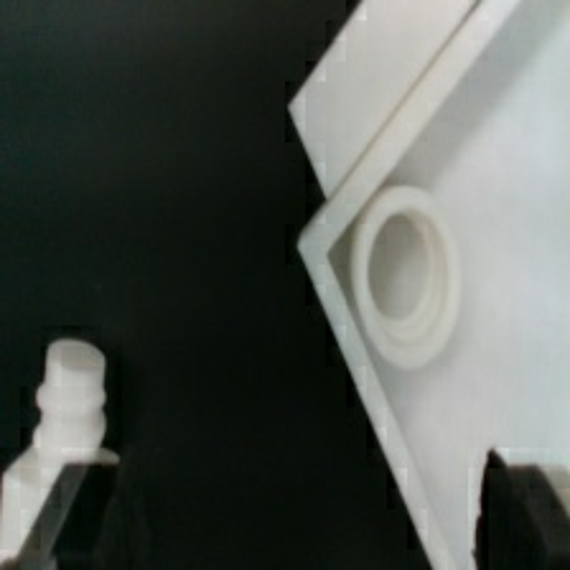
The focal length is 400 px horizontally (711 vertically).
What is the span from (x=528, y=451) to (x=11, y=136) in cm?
21.9

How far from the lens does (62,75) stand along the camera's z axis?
15.9 cm

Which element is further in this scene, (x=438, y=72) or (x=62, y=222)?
(x=62, y=222)

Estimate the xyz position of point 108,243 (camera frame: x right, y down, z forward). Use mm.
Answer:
(-73, -9, 164)

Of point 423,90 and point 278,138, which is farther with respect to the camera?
point 278,138

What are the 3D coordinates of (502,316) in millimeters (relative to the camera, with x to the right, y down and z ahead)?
(83, 8, 157)

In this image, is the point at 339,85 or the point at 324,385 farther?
the point at 324,385

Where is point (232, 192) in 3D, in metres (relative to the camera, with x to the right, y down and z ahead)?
(-0.022, -0.020, 0.160)

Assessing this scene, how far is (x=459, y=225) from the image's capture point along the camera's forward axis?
15.5 cm

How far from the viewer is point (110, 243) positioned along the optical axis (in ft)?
0.537

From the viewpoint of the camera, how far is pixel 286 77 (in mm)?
155

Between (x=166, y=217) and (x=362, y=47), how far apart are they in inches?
3.33

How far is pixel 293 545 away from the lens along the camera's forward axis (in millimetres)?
171

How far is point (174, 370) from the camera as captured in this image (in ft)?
0.548

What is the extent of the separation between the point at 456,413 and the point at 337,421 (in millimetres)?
47

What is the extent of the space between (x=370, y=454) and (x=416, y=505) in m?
0.027

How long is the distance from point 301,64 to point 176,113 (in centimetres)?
5.0

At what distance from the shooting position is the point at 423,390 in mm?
161

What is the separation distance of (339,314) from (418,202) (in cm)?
3.2

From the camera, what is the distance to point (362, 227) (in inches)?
5.23

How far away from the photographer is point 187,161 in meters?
0.159
